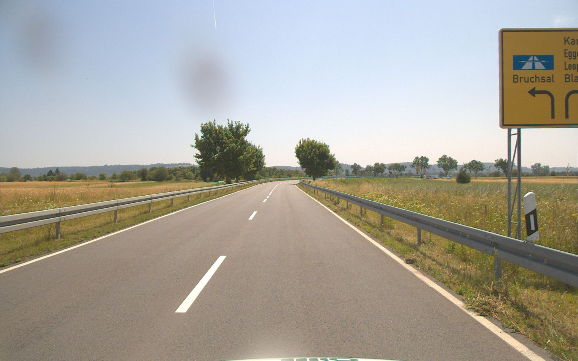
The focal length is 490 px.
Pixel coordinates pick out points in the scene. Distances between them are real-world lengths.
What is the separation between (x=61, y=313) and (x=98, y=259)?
3738mm

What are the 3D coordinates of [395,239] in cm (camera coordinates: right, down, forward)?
(240, 140, 1150)

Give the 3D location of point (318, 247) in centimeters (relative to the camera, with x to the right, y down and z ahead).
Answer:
(53, 146, 1060)

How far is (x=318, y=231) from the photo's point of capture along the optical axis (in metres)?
13.8

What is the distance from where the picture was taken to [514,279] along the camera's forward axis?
7.23 metres

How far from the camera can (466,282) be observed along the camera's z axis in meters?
6.84

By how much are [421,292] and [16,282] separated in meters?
5.81

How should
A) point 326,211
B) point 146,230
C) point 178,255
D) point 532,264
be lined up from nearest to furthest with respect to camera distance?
point 532,264 → point 178,255 → point 146,230 → point 326,211

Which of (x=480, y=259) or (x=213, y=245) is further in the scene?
(x=213, y=245)

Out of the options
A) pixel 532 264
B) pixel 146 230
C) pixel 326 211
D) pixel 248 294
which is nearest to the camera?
pixel 532 264

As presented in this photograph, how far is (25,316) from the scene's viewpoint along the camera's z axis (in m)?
5.30

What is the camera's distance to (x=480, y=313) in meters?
5.51

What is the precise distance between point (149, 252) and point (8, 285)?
3.10 metres

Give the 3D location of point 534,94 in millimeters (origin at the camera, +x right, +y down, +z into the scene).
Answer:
(4440, -1455, 8974)

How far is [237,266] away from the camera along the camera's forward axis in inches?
331

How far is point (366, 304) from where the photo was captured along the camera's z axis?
19.6 ft

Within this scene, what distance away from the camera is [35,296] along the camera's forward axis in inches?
246

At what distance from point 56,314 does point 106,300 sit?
701mm

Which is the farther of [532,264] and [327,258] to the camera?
[327,258]

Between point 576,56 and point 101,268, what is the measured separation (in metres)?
9.22

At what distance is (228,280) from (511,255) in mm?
3888

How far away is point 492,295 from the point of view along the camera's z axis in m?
5.82
